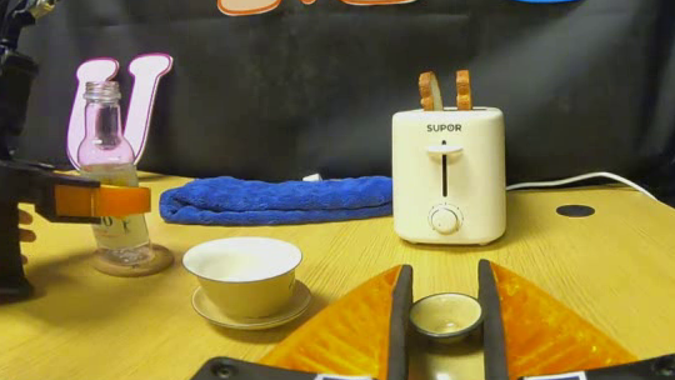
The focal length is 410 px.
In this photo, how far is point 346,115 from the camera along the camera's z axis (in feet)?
2.396

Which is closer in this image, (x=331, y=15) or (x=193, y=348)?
(x=193, y=348)

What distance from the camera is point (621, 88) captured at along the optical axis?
1.650 feet

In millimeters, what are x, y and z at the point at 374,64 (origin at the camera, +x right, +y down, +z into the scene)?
(60, -246, 666)

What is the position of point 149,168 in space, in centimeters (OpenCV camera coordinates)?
(-44.7, -3.0, 88.0)

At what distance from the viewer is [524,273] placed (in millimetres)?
347

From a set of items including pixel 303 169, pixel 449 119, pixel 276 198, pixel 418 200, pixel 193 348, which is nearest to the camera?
pixel 193 348

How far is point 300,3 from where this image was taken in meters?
0.653

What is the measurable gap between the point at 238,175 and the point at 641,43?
2.669 feet

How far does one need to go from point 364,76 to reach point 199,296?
1.711 ft

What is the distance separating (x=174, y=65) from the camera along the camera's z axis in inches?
30.43

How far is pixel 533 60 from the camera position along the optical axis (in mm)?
561

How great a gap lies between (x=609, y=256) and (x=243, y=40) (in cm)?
71.5

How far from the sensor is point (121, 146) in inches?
14.42

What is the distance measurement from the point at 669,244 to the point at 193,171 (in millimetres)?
855

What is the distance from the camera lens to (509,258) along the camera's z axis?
39.1cm

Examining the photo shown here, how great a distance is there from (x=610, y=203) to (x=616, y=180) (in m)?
0.117

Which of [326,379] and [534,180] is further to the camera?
[534,180]

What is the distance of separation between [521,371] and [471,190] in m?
0.345

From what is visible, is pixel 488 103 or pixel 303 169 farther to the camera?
pixel 303 169

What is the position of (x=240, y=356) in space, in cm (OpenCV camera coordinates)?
(-7.5, 13.4, 25.7)

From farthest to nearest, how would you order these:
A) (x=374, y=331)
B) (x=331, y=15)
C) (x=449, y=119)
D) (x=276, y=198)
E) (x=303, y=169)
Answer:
(x=303, y=169) → (x=331, y=15) → (x=276, y=198) → (x=449, y=119) → (x=374, y=331)

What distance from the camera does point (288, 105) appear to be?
2.441 feet
